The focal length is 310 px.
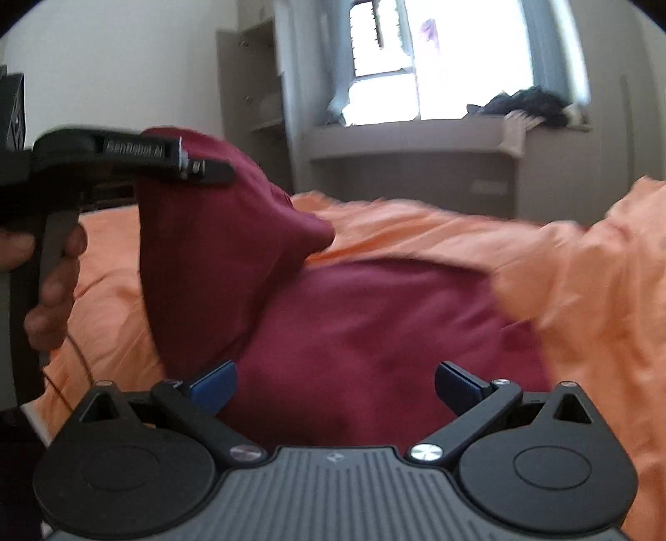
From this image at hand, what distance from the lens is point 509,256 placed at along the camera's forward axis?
0.343m

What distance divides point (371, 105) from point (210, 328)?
265.8 centimetres

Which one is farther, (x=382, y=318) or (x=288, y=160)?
(x=288, y=160)

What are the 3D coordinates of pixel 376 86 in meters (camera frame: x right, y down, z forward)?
(0.321, -1.742, 2.184)

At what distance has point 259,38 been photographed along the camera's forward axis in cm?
189.4

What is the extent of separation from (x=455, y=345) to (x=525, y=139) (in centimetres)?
168.0

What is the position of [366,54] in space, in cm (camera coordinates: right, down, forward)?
(23.6, -204.1, 207.5)

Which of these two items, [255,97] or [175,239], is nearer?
[175,239]

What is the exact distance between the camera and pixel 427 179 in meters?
2.196

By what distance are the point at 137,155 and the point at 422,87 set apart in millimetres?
2606

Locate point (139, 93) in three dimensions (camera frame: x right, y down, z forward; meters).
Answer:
(-1.230, -1.227, 1.316)

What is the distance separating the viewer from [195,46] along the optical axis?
151.4 centimetres

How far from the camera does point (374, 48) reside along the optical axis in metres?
2.018

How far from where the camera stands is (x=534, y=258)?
1.040ft

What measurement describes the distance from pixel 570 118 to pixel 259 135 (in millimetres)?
2240

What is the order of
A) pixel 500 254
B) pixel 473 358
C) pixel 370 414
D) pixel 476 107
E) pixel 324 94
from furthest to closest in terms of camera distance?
pixel 324 94 > pixel 476 107 > pixel 500 254 > pixel 473 358 > pixel 370 414

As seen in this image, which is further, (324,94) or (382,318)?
(324,94)

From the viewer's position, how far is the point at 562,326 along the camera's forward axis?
23.2 centimetres

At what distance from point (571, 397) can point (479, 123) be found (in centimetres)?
182.4

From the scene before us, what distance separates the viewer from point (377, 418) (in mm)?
175

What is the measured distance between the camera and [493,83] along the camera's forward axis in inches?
71.96

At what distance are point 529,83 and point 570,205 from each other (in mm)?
1178

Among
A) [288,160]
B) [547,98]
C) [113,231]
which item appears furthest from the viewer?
[288,160]
